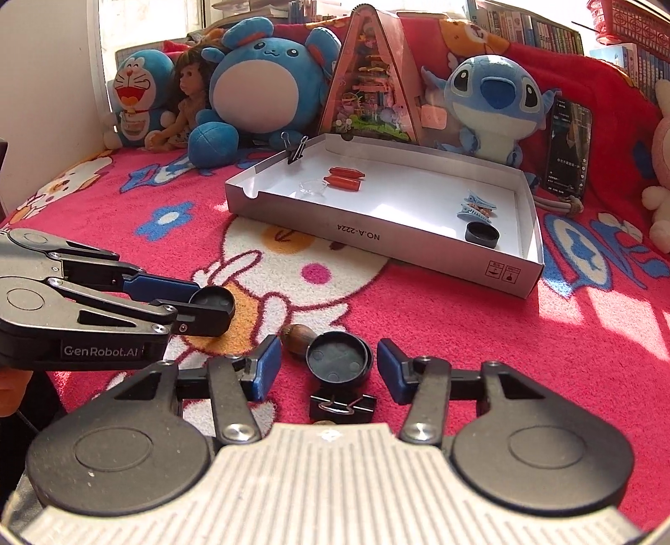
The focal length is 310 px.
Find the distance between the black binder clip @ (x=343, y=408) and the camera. 14.6 cm
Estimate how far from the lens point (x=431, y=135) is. 42.4 cm
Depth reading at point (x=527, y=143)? 39.2 cm
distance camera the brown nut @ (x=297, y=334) 17.8 cm
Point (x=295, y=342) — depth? 17.7 cm
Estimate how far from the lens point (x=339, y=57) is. 38.6 cm
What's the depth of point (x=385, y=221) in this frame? 23.8 cm
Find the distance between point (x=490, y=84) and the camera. 31.1 cm
